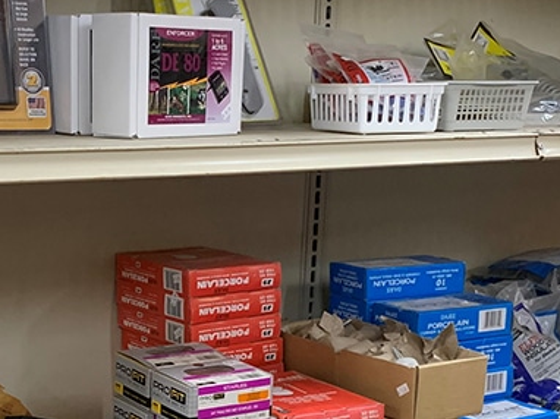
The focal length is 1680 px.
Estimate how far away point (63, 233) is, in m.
2.209
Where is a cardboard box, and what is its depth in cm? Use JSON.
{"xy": [396, 380], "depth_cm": 207.5}
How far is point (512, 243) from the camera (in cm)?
265.8
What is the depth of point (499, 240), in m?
2.637
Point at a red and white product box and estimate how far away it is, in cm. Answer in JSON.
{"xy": [197, 271], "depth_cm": 207.5}
